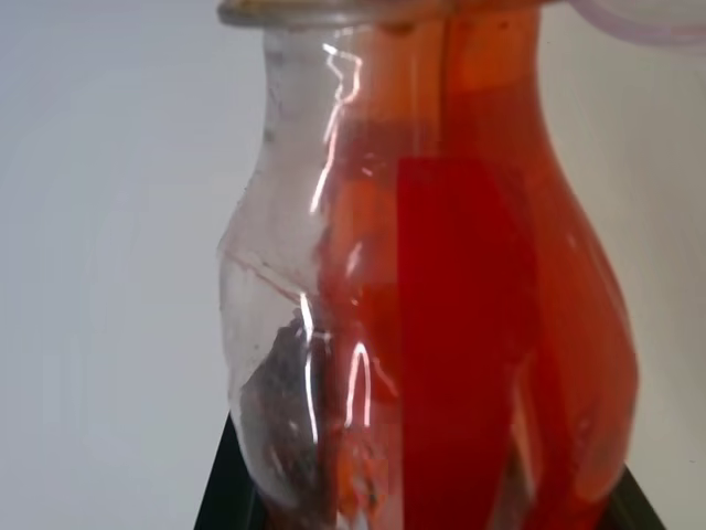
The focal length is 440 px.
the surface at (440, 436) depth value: 66 mm
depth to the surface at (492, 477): 58 mm
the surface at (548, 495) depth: 58 mm
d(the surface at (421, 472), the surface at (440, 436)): 7 mm
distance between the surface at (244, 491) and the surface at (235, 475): 3 mm
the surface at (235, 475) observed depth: 59 mm
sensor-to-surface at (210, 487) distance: 61 mm
